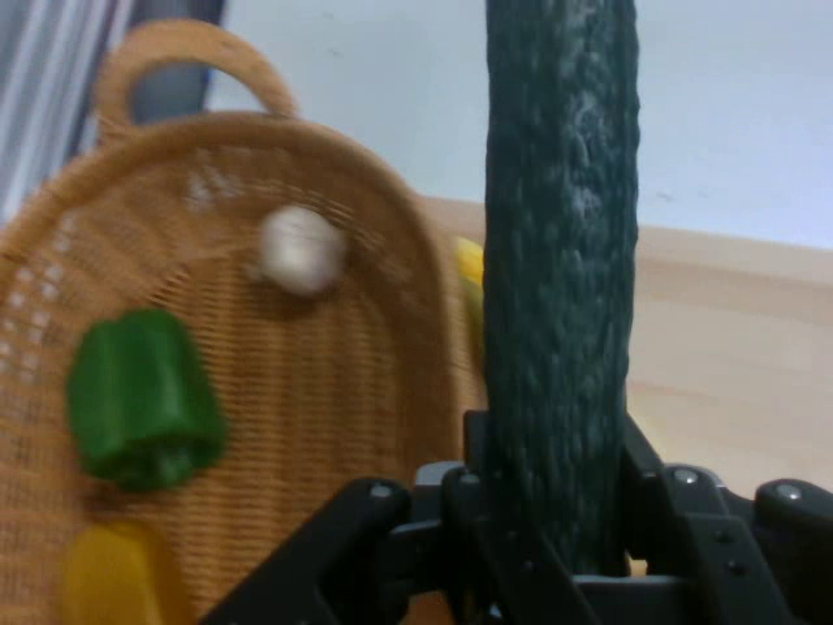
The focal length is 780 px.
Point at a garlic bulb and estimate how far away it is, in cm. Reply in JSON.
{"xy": [302, 251], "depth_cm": 41.8}
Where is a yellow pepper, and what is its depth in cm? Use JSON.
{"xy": [111, 578], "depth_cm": 35.0}
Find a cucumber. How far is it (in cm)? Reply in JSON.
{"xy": [560, 261], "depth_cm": 14.1}
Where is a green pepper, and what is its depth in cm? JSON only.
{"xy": [137, 397], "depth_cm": 37.3}
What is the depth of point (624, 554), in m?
0.149
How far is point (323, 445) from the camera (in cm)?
41.5
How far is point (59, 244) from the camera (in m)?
0.437
